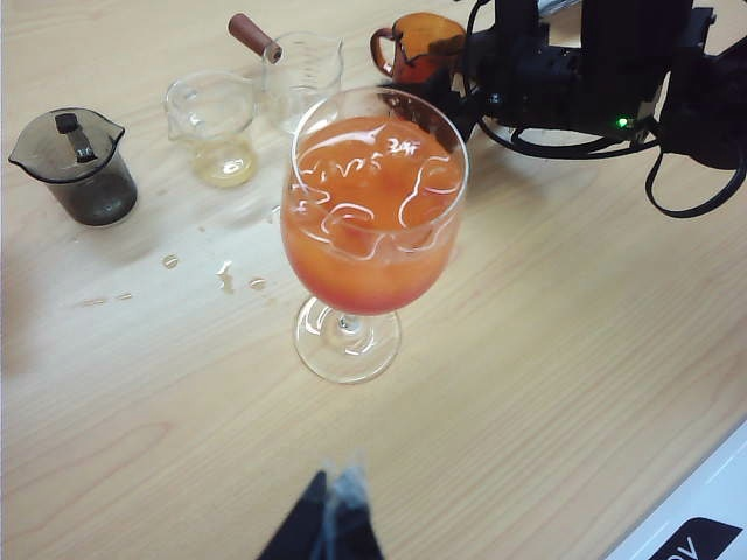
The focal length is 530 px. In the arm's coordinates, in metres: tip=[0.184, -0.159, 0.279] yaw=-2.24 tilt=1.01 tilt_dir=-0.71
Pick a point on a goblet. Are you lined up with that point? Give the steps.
Goblet: pixel (374, 209)
Spot straight below the gripper: (337, 547)
Offset right in the image ≈ 0.007 m
Offset up in the image ≈ 0.107 m
Image right, in the arm's axes = (cos(yaw), sin(yaw)) = (cos(-2.24), sin(-2.24)) = (-0.620, -0.784)
Image up, in the arm's axes = (-sin(yaw), cos(yaw)) = (0.784, -0.620)
Move = offset right · image right + offset up · image up = 0.007 · (-0.620, -0.784) + 0.107 · (0.784, -0.620) = (0.080, -0.072) m
Target = tip + move = (0.184, -0.159) + (0.080, -0.072) = (0.264, -0.231) m
Length of the move = √(0.080² + (-0.072)²) = 0.108 m
Lined up (within 0.02 m)? 0.108 ≥ 0.02, so no
